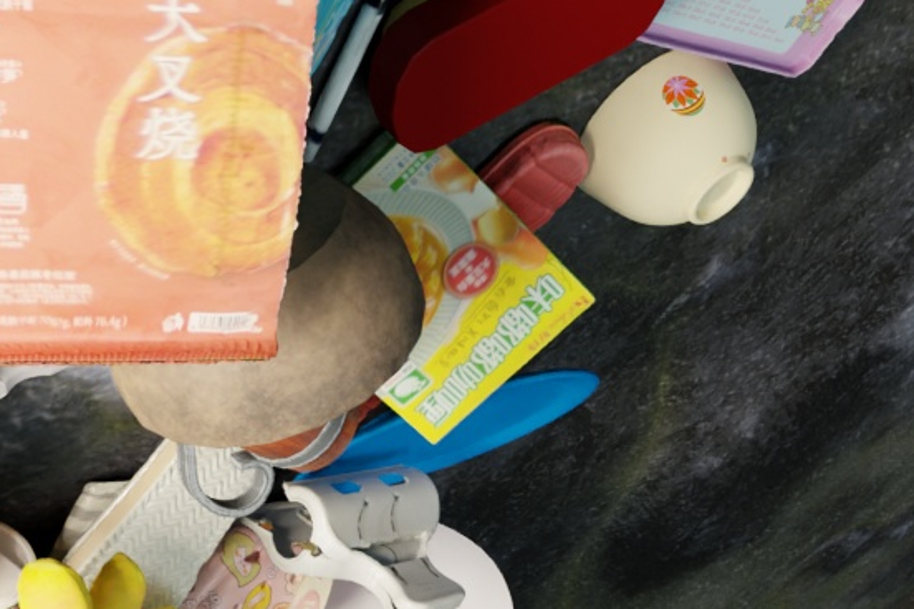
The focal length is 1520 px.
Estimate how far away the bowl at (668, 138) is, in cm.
95.1
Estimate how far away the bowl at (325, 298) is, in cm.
75.2
